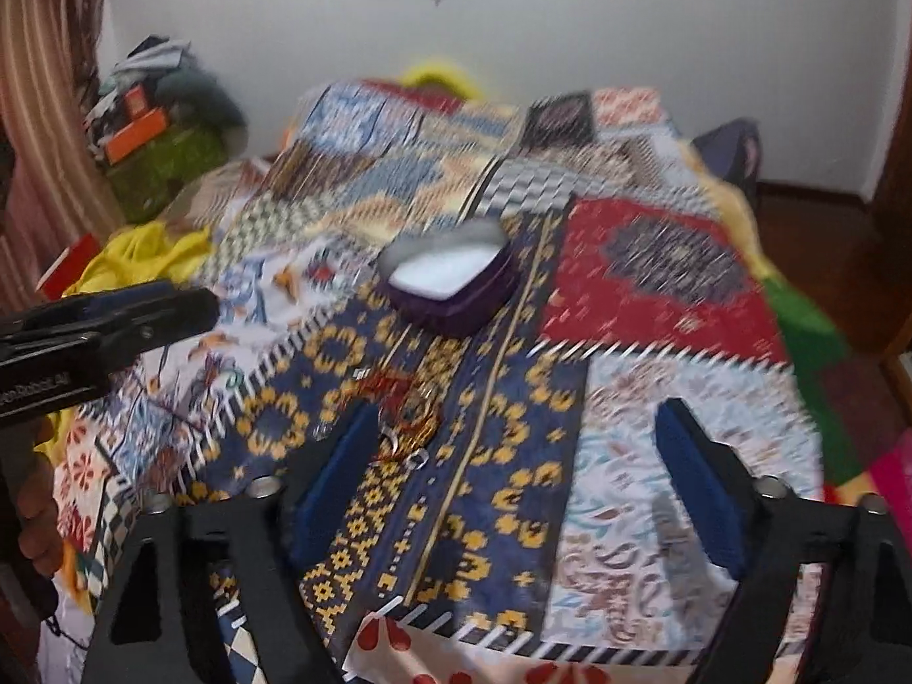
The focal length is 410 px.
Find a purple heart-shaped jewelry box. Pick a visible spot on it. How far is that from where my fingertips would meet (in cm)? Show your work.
Where the fingertips would meet: at (516, 410), depth ~ 12.9 cm
Purple heart-shaped jewelry box: at (432, 265), depth ~ 29.6 cm
Ahead = object depth - fingertip depth = 29.6 - 12.9 = 16.7 cm
Right of the fingertips ~ -6.0 cm
Down from the fingertips ~ -6.1 cm
Total distance = sqrt(ahead**2 + right**2 + down**2) = sqrt(16.7**2 + (-6.0)**2 + (-6.1)**2) = 18.8 cm
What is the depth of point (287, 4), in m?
1.076
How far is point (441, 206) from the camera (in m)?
0.383
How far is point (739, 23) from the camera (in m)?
1.070
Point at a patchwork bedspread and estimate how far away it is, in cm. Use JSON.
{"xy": [534, 571], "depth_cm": 13.7}
